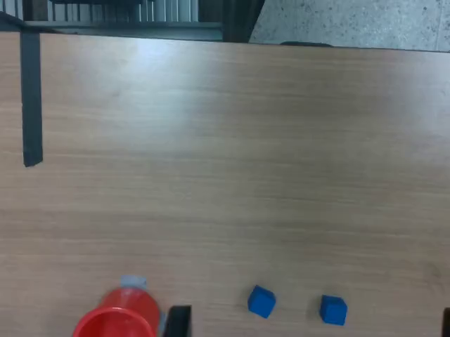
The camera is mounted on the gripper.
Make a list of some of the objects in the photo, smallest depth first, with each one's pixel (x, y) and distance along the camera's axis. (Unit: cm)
- red cup: [126, 312]; 47.6 cm
- blue cube: [261, 302]; 52.2 cm
- blue cube: [333, 310]; 52.4 cm

